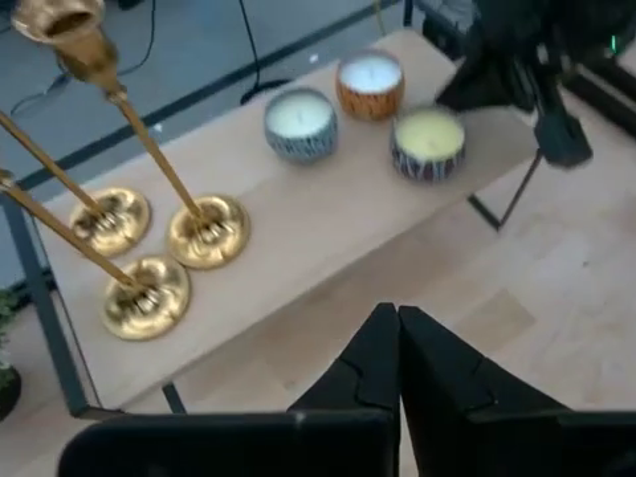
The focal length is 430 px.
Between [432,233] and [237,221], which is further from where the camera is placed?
[432,233]

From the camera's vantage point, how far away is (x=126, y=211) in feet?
1.186

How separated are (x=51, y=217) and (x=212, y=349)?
0.135 metres

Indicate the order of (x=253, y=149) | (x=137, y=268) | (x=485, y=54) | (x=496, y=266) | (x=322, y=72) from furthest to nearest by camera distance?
1. (x=496, y=266)
2. (x=322, y=72)
3. (x=253, y=149)
4. (x=137, y=268)
5. (x=485, y=54)

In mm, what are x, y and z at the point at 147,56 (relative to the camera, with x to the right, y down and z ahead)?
(-755, -814, 1982)

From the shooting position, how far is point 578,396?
396 millimetres

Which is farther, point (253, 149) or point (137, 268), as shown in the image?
point (253, 149)

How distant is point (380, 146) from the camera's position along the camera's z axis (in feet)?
1.236

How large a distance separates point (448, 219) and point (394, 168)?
0.170 m

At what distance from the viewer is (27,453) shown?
0.432 metres

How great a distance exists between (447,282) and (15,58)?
7.749 feet

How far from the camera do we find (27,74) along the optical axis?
78.88 inches

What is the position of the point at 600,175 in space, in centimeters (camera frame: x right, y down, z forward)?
(35.5, -7.9, 50.9)

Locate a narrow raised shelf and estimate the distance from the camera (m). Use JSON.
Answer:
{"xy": [322, 211], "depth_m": 0.352}

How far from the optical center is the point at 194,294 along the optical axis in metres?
0.330

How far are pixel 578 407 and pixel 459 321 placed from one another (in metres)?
0.137

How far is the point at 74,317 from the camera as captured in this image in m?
0.329

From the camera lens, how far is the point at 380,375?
0.222ft
